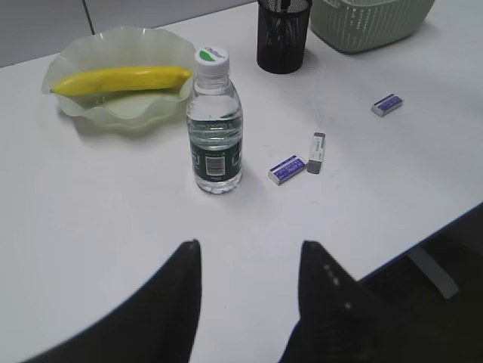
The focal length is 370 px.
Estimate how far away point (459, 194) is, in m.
0.444
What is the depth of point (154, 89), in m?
0.565
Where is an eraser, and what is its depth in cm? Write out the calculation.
Pixel: (290, 166)
Edges: (271, 179), (302, 160)
Apparent size = sqrt((302 - 271)**2 + (179 - 160)**2) = 36 px
True size ~ 4.7 cm
Distance from the camera = focal length * true size / apparent size = 370 * 4.7 / 36 = 48.3 cm
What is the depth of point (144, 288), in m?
0.088
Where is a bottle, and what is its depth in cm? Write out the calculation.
Pixel: (213, 109)
Edges: (187, 122), (242, 118)
Apparent size = sqrt((242 - 187)**2 + (122 - 118)**2) = 55 px
True size ~ 5.5 cm
Distance from the camera = focal length * true size / apparent size = 370 * 5.5 / 55 = 37.0 cm
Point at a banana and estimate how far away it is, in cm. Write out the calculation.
Pixel: (123, 79)
Edges: (119, 67), (121, 89)
Apparent size = sqrt((121 - 119)**2 + (89 - 67)**2) = 22 px
True size ~ 3.2 cm
Distance from the camera = focal length * true size / apparent size = 370 * 3.2 / 22 = 53.8 cm
